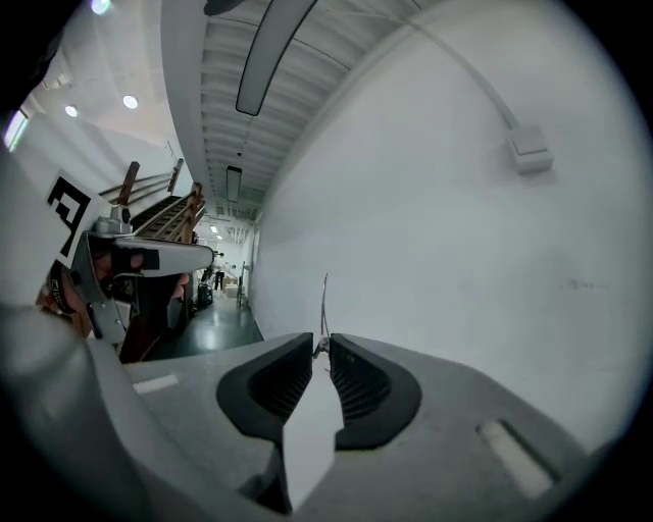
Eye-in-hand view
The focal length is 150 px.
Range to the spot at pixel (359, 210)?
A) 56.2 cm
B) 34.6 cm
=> A) 56.2 cm
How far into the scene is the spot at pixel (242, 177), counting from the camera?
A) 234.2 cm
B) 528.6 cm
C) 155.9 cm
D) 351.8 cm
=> A) 234.2 cm
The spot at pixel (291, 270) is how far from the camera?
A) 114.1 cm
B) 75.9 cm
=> A) 114.1 cm
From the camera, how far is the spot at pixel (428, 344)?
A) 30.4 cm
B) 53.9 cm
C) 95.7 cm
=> A) 30.4 cm
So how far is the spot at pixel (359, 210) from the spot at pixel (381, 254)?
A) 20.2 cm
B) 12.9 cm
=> A) 20.2 cm
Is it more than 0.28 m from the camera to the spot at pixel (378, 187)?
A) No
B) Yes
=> B) Yes
